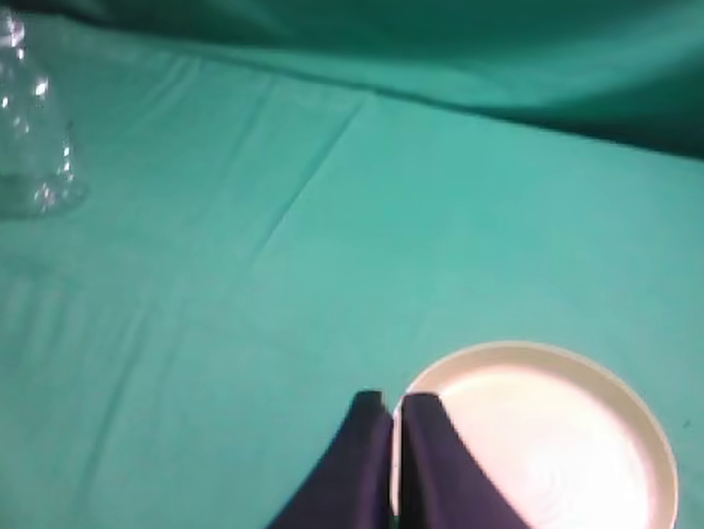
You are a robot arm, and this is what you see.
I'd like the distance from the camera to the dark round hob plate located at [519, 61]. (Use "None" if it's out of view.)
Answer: None
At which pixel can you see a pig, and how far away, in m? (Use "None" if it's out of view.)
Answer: None
